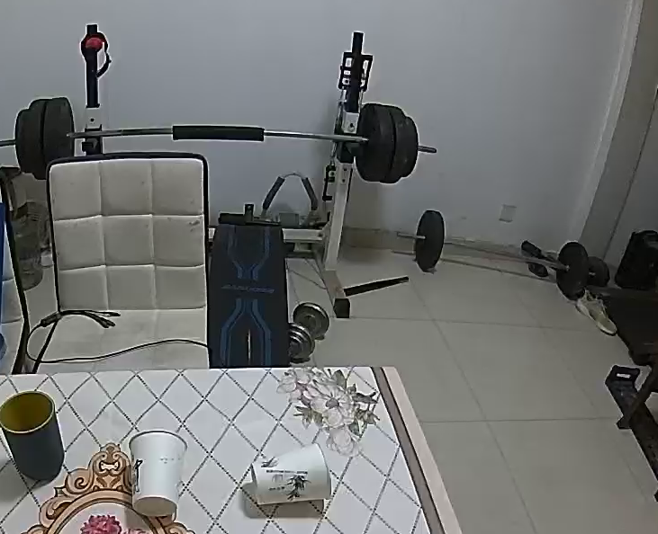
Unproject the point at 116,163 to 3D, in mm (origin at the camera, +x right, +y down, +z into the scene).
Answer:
(-507, -277, 1292)

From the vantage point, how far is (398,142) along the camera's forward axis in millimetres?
2134

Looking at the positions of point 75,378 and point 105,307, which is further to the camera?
point 105,307

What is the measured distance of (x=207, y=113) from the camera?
235.8 cm

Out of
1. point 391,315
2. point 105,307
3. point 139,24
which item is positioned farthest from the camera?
point 391,315

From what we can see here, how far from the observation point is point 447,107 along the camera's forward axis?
2.619 metres

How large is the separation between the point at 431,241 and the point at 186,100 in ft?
4.367

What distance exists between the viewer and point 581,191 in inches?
120.16

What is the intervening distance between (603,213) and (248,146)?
6.939 ft

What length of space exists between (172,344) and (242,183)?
1.331 meters

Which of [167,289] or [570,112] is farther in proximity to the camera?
[570,112]

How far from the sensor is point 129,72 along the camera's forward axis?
7.097ft

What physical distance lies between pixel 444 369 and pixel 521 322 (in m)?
0.676

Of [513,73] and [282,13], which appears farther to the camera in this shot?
[513,73]

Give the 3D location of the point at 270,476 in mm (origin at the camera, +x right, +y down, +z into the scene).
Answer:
(-66, 248, 619)

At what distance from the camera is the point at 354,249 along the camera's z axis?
2869 millimetres

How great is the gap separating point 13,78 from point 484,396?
7.615 ft

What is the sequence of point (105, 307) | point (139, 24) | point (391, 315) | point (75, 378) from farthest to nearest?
point (391, 315)
point (139, 24)
point (105, 307)
point (75, 378)

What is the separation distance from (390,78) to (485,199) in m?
0.870

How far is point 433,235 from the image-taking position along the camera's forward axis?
2.752 m

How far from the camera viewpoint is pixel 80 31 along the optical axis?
200.7 cm

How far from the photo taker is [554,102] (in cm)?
271.0

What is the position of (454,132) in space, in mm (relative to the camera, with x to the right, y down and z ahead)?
(642, -694, 2695)
